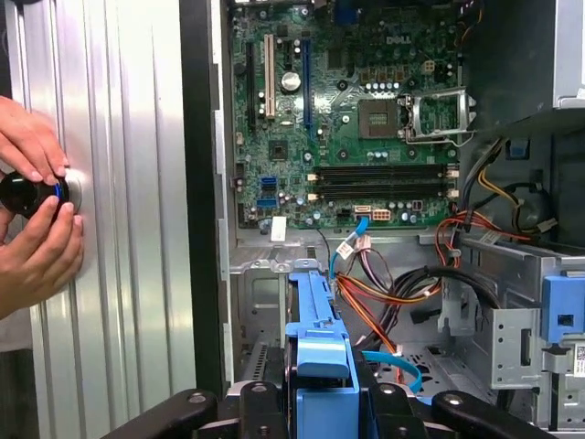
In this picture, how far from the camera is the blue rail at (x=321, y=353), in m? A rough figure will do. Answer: 0.12 m from the camera.
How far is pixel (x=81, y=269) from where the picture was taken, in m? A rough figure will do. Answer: Pixel (x=81, y=269) sits about 0.44 m away.
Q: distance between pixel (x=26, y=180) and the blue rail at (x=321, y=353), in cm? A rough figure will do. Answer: Close to 40 cm.
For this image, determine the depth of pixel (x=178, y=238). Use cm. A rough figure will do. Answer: It's 43 cm away.
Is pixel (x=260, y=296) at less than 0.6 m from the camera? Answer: yes
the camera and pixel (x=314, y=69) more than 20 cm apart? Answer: yes
